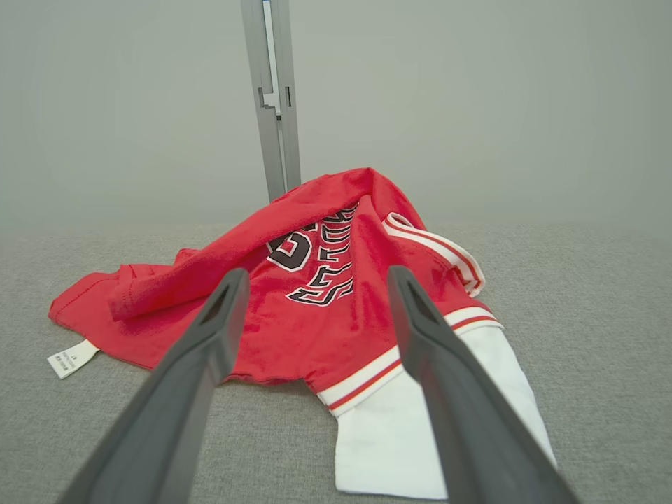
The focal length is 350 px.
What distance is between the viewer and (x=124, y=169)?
0.725m

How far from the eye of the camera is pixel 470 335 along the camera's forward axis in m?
0.251

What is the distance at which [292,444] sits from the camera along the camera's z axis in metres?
0.204

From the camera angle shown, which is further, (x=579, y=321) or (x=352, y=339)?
(x=579, y=321)

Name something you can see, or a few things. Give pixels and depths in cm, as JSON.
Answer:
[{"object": "white sleeve", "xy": [389, 434], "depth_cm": 20.3}, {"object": "jersey", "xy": [305, 321], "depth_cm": 27.0}]

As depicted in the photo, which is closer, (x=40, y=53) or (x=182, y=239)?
(x=182, y=239)

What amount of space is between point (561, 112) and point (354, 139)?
1.204 ft

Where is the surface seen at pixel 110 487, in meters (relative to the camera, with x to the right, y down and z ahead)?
(-0.034, 0.036, 0.049)

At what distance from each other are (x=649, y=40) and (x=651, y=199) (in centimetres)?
29.8

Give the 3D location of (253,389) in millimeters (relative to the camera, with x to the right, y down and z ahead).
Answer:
(-56, 94, 231)

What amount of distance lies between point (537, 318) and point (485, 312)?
57 mm

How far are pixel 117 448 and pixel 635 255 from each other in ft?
1.582

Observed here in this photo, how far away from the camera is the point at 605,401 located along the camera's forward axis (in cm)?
23.3

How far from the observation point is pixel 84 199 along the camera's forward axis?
0.767 metres

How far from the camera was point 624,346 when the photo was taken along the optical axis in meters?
0.272

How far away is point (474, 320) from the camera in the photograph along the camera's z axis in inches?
10.11

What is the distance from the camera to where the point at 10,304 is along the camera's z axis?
30.7cm

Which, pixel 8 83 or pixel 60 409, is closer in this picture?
pixel 60 409
